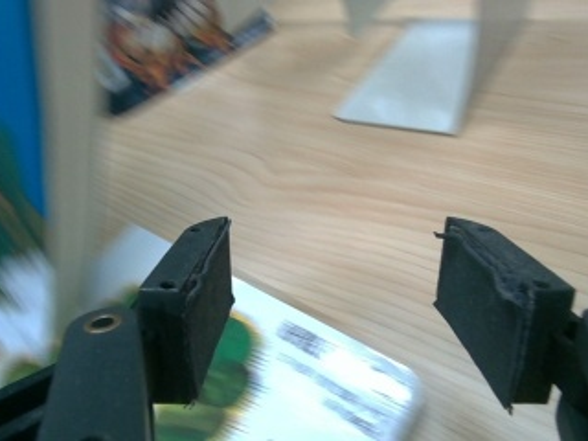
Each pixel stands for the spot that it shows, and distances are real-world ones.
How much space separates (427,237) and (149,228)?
0.549ft

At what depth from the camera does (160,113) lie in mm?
363

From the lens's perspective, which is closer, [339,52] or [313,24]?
[339,52]

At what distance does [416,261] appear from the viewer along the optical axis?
0.573ft

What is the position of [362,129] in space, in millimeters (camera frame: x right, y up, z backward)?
(43, 57, -250)

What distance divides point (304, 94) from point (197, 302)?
25.5 centimetres

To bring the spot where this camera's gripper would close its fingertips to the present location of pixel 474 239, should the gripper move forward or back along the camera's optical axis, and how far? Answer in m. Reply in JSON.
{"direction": "back", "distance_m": 0.027}

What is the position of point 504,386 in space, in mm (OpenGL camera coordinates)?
(39, -31, -73)

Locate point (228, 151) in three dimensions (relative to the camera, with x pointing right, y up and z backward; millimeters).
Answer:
(-46, 49, -282)

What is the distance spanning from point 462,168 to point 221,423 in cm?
16.1

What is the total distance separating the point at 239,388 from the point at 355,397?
43 mm

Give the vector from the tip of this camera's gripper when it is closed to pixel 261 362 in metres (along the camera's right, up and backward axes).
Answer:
(-0.024, -0.048, -0.042)

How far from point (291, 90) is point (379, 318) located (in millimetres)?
210

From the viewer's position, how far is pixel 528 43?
0.839ft

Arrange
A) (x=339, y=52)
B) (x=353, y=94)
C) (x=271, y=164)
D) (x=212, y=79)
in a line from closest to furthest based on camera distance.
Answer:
1. (x=271, y=164)
2. (x=353, y=94)
3. (x=339, y=52)
4. (x=212, y=79)

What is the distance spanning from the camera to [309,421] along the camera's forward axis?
135mm

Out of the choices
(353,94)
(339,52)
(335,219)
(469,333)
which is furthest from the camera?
(339,52)

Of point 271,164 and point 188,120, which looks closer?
point 271,164

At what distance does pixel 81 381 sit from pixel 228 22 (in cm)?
39.9

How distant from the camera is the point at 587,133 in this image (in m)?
0.19

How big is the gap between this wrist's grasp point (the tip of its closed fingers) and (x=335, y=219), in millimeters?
96

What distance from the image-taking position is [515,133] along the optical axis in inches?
8.11

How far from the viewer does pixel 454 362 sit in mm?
142

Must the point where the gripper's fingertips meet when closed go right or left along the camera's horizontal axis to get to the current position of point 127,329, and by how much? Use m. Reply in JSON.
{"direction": "left", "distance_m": 0.038}

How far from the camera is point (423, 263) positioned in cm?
17.3

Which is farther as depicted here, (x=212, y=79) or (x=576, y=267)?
(x=212, y=79)

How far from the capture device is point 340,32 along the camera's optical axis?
35.6cm
